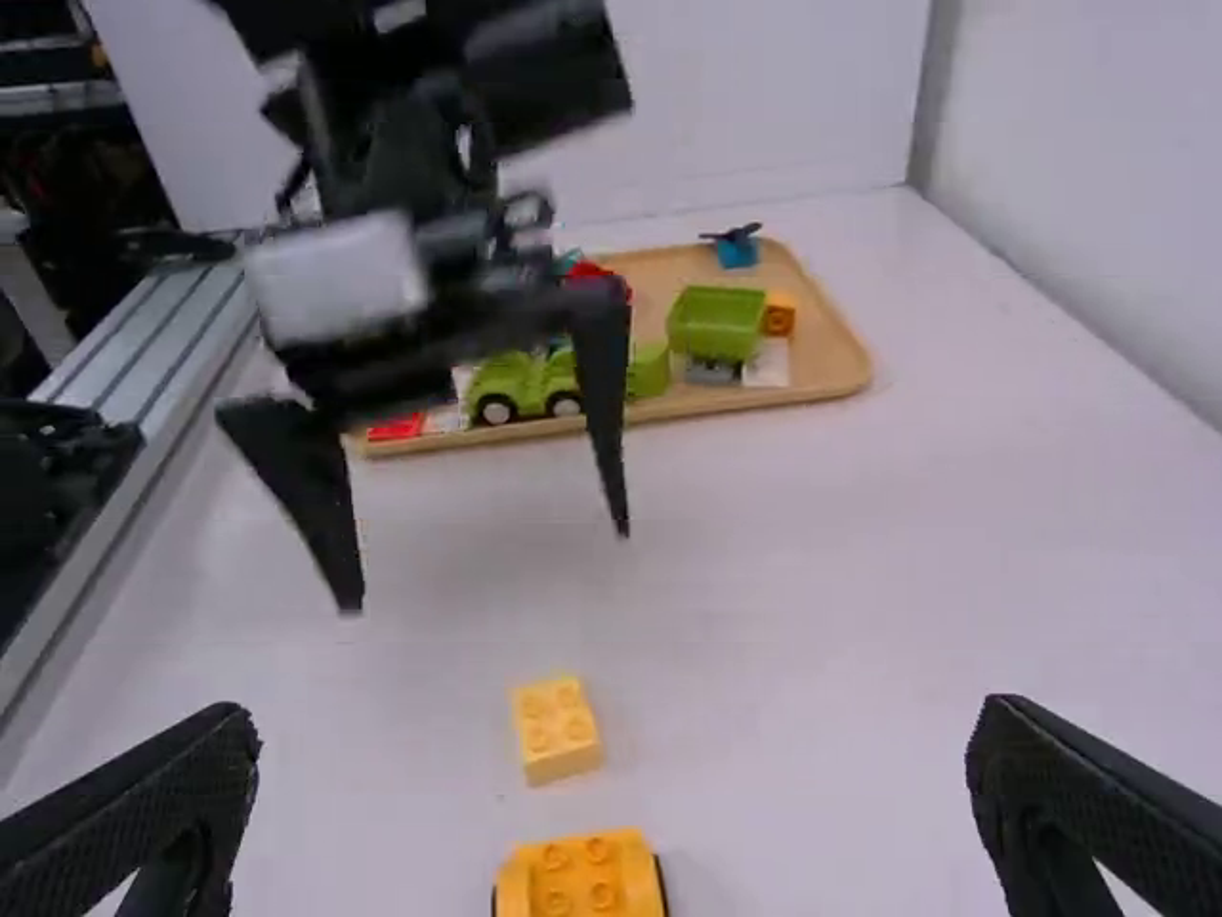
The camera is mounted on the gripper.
Would the green car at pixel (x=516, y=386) need a longer hook than the pale yellow plastic block at pixel (x=554, y=717) to pull it in to the camera? Yes
Someone says the pale yellow plastic block at pixel (x=554, y=717) is nearer to the camera than the green car. Are they right? Yes
If this photo were printed as a transparency, would the tray at pixel (x=829, y=362) appear on the right or left when viewed face-down? Left
Suppose the gripper picks items starting from the bottom of the frame and working up. Which of the green car or the pale yellow plastic block at pixel (x=554, y=717) does it pick first? The pale yellow plastic block
